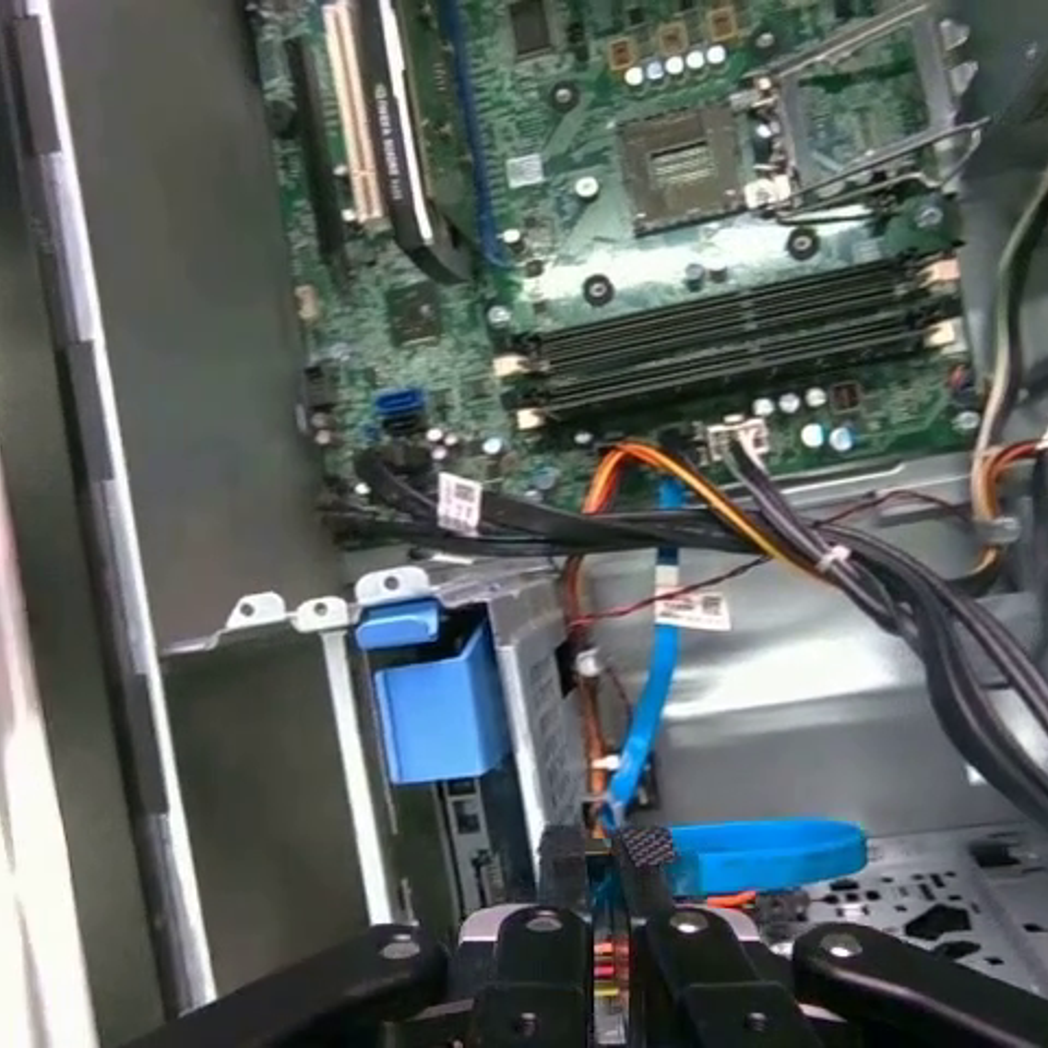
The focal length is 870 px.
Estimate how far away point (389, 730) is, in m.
0.193
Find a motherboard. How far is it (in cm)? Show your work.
Position in the image: (586, 223)
Opposite edges: (291, 254), (953, 254)
Size in the image = 953 - 291 = 662 px
Actual size ≈ 24.9 cm
Distance from the camera = focal length · actual size / size in the image = 870 · 24.9 / 662 = 32.7 cm
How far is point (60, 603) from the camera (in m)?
0.193
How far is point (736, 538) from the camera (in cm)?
26.9
